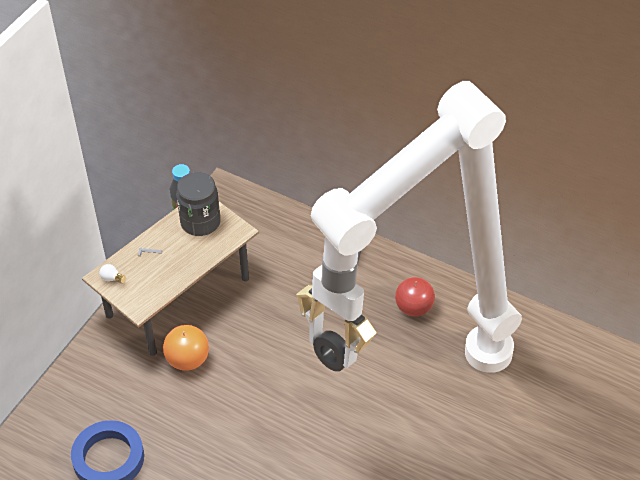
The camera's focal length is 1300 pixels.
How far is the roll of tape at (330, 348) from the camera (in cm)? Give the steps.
True size: about 5.3 cm
Edge pixels: (318, 336), (343, 362)
Size in the image = sqrt((343 - 318)^2 + (362 - 336)^2) = 36 px
Distance from the camera = focal length * true size / size in the image = 1300 * 5.3 / 36 = 191.4 cm
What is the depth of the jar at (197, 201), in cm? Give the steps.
True size: about 11.1 cm
Edge pixels: (194, 172), (201, 235)
Size in the image = sqrt((201 - 194)^2 + (235 - 172)^2) = 63 px
Distance from the camera = focal length * true size / size in the image = 1300 * 11.1 / 63 = 229.0 cm
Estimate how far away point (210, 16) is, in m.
3.729
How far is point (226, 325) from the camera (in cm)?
225.5
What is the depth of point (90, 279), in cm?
217.0
